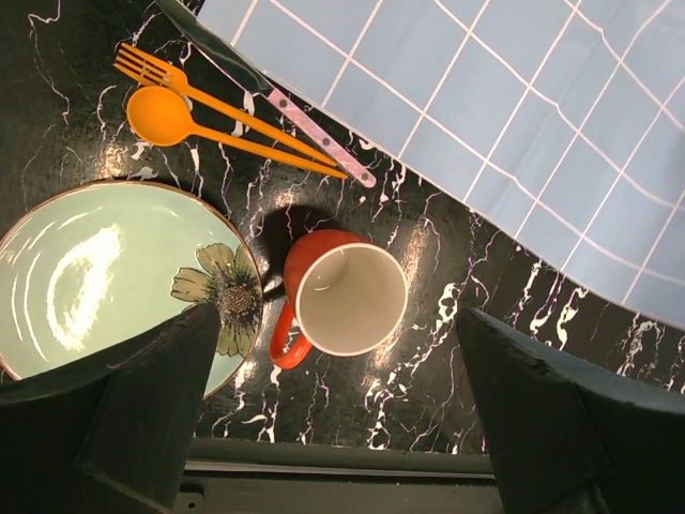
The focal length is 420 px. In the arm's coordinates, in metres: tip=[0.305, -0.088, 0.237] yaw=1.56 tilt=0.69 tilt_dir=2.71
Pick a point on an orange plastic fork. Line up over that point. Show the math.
Orange plastic fork: at (134, 63)
Going straight down, the gripper lands at: (257, 220)
Offset right in the image ≈ -0.085 m
Offset up in the image ≈ 0.119 m
Image right, in the arm's axes = (cos(yaw), sin(yaw)) = (cos(1.56), sin(1.56)) = (0.011, 1.000)
Image up, in the arm's axes = (-sin(yaw), cos(yaw)) = (-1.000, 0.011)
Move = offset right · image right + offset up · image up = -0.085 · (0.011, 1.000) + 0.119 · (-1.000, 0.011) = (-0.120, -0.084) m
Goal = tip + move = (0.305, -0.088) + (-0.120, -0.084) = (0.185, -0.172) m
Length of the move = √((-0.120)² + (-0.084)²) = 0.146 m
Lined up already (within 0.02 m)? 0.146 ≥ 0.02, so no
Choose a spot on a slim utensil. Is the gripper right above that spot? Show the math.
Slim utensil: at (157, 115)
Going straight down, the gripper lands at: (257, 220)
Offset right in the image ≈ -0.071 m
Offset up in the image ≈ 0.083 m
Image right, in the arm's axes = (cos(yaw), sin(yaw)) = (cos(1.56), sin(1.56)) = (0.011, 1.000)
Image up, in the arm's axes = (-sin(yaw), cos(yaw)) = (-1.000, 0.011)
Move = offset right · image right + offset up · image up = -0.071 · (0.011, 1.000) + 0.083 · (-1.000, 0.011) = (-0.084, -0.070) m
Goal = tip + move = (0.305, -0.088) + (-0.084, -0.070) = (0.221, -0.158) m
Length of the move = √((-0.084)² + (-0.070)²) = 0.109 m
Lined up (within 0.02 m)? 0.109 ≥ 0.02, so no
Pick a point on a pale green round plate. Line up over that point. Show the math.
Pale green round plate: at (108, 259)
Going straight down, the gripper lands at: (257, 220)
Offset right in the image ≈ -0.117 m
Offset up in the image ≈ -0.025 m
Image right, in the arm's axes = (cos(yaw), sin(yaw)) = (cos(1.56), sin(1.56)) = (0.011, 1.000)
Image up, in the arm's axes = (-sin(yaw), cos(yaw)) = (-1.000, 0.011)
Move = offset right · image right + offset up · image up = -0.117 · (0.011, 1.000) + (-0.025) · (-1.000, 0.011) = (0.024, -0.117) m
Goal = tip + move = (0.305, -0.088) + (0.024, -0.117) = (0.329, -0.205) m
Length of the move = √(0.024² + (-0.117)²) = 0.119 m
Lined up already (within 0.02 m)? 0.119 ≥ 0.02, so no
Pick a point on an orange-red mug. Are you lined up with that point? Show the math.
Orange-red mug: at (346, 286)
Going straight down, the gripper lands at: (257, 220)
Offset right in the image ≈ 0.073 m
Offset up in the image ≈ -0.057 m
Image right, in the arm's axes = (cos(yaw), sin(yaw)) = (cos(1.56), sin(1.56)) = (0.011, 1.000)
Image up, in the arm's axes = (-sin(yaw), cos(yaw)) = (-1.000, 0.011)
Move = offset right · image right + offset up · image up = 0.073 · (0.011, 1.000) + (-0.057) · (-1.000, 0.011) = (0.058, 0.072) m
Goal = tip + move = (0.305, -0.088) + (0.058, 0.072) = (0.363, -0.016) m
Length of the move = √(0.058² + 0.072²) = 0.092 m
Lined up (within 0.02 m)? 0.092 ≥ 0.02, so no
